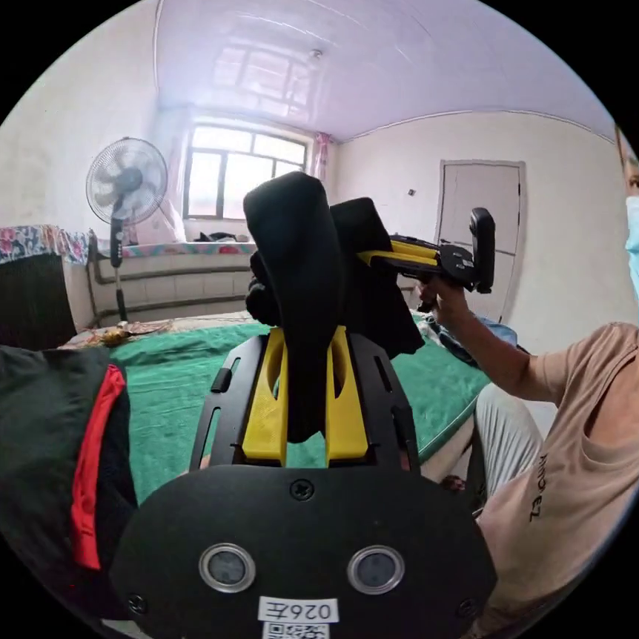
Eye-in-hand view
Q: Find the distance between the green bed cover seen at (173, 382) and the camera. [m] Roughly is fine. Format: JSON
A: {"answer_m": 0.49}
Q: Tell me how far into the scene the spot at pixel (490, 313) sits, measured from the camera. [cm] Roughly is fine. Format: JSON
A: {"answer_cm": 216}
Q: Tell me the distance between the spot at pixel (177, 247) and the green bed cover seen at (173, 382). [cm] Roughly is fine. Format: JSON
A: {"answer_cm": 125}
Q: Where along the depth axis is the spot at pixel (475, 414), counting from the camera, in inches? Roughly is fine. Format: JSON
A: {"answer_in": 19}
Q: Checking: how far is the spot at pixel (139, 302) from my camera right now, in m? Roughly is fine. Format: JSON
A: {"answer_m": 1.25}
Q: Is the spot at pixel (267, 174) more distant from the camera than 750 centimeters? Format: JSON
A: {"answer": false}
